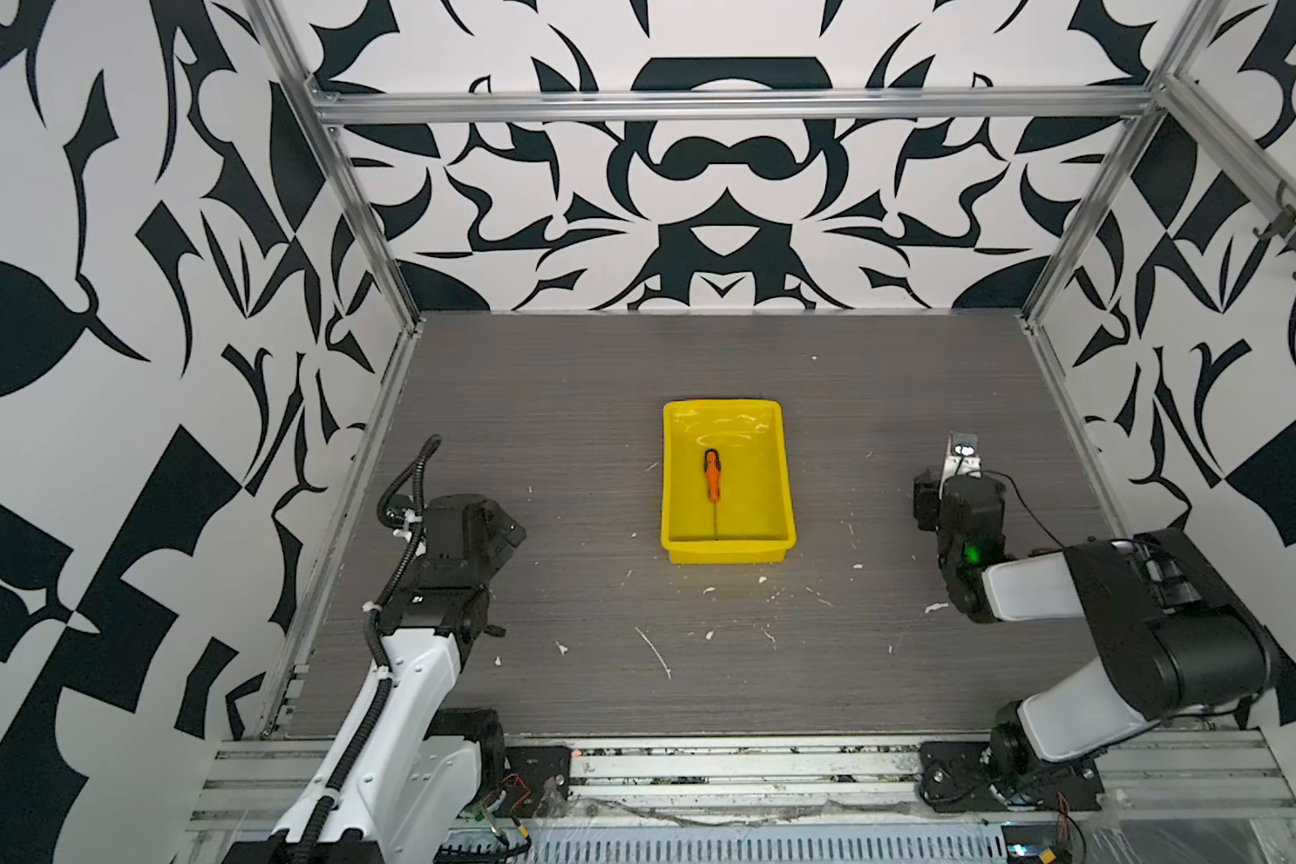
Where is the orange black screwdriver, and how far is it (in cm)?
(712, 460), 100.1 cm
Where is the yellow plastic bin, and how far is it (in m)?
(754, 526), 0.967 m
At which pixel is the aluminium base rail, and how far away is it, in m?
(1148, 777), 0.770 m
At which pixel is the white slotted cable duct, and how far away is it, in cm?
(543, 849), 71.5 cm
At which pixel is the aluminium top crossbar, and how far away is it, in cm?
(651, 106), 96.9 cm
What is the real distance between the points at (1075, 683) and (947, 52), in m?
0.794
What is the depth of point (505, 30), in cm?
89.0
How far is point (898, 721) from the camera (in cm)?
79.8
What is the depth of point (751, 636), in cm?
86.4
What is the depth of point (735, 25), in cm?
89.0
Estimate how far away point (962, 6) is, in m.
0.864
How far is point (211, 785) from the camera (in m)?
0.763
